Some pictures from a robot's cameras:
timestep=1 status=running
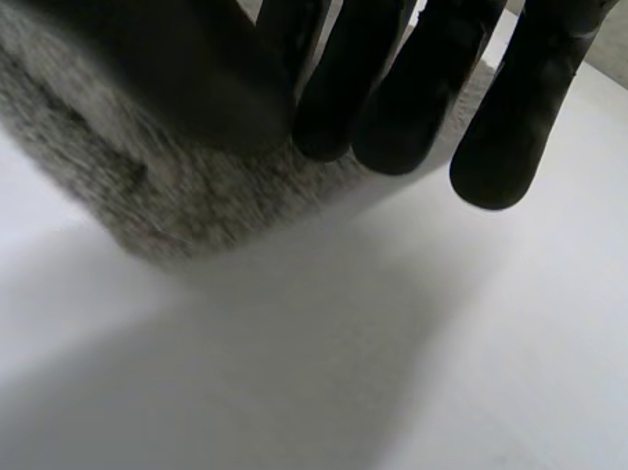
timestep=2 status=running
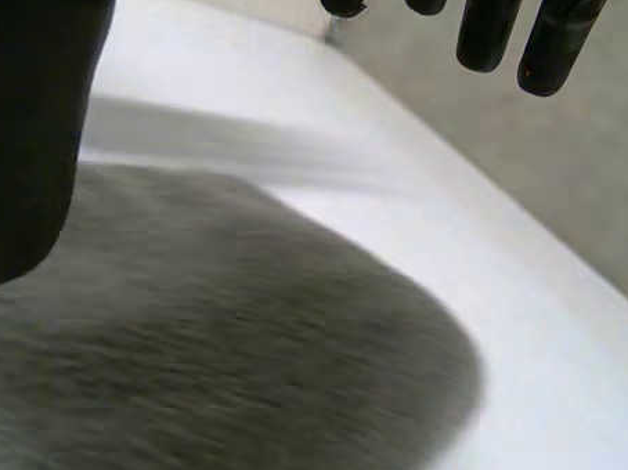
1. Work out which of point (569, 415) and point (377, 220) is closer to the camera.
Point (569, 415).
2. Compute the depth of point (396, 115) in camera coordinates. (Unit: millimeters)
About 782 millimeters.
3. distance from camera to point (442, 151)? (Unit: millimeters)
About 740 millimeters.
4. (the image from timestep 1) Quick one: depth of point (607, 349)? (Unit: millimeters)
About 190 millimeters.
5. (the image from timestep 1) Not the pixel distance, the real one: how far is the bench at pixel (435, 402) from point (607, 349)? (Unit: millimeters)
About 86 millimeters.
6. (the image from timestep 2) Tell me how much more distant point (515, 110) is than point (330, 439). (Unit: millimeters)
About 460 millimeters.
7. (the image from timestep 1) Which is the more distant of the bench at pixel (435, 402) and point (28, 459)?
The bench at pixel (435, 402).
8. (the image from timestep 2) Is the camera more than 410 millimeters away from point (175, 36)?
Yes.
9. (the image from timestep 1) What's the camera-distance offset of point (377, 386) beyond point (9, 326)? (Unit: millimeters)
About 28 millimeters.
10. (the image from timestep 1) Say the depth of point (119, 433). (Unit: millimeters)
About 104 millimeters.
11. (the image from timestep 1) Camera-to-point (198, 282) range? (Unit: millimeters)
About 135 millimeters.
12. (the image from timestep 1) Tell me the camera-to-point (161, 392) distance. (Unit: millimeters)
About 113 millimeters.
